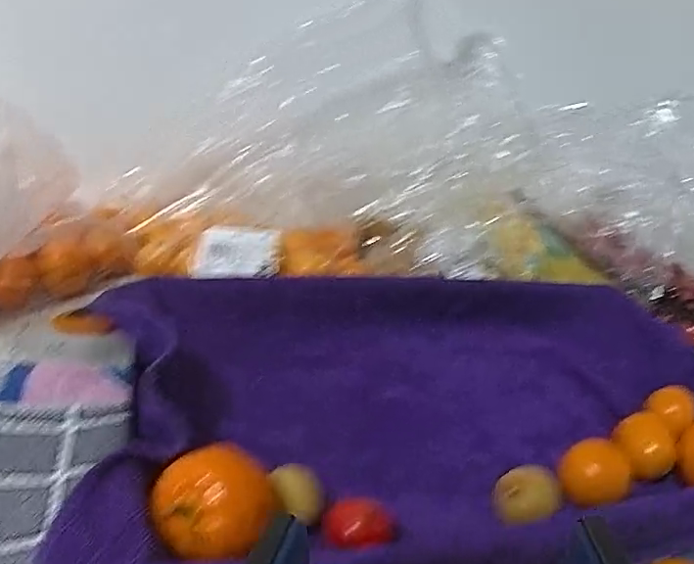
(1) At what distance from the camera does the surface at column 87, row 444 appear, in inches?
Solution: The depth is 9.8 in.
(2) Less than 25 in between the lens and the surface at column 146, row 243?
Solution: Yes.
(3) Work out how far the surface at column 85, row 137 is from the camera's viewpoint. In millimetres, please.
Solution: Roughly 431 mm.
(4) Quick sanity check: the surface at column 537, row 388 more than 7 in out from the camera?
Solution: Yes.
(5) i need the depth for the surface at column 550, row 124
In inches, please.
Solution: The depth is 16.6 in.
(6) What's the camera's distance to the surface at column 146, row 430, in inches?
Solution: Approximately 8.3 in.
